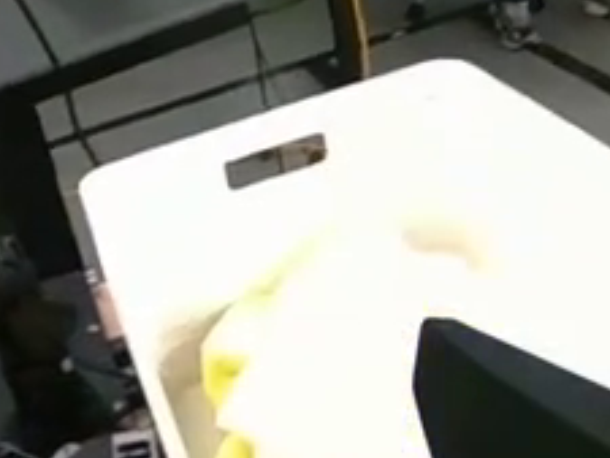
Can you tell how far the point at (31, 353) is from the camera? 662 millimetres.
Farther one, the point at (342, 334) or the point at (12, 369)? The point at (12, 369).
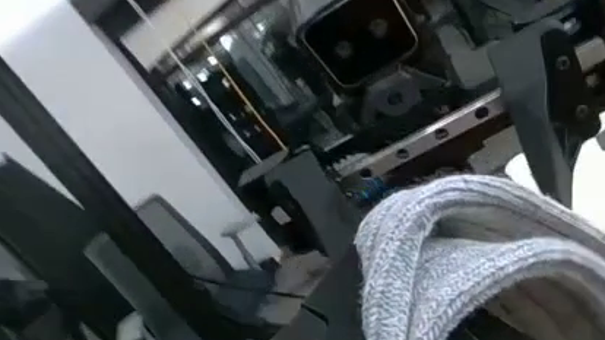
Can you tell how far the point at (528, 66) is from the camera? 180 millimetres.
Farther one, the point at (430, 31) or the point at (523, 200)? The point at (430, 31).
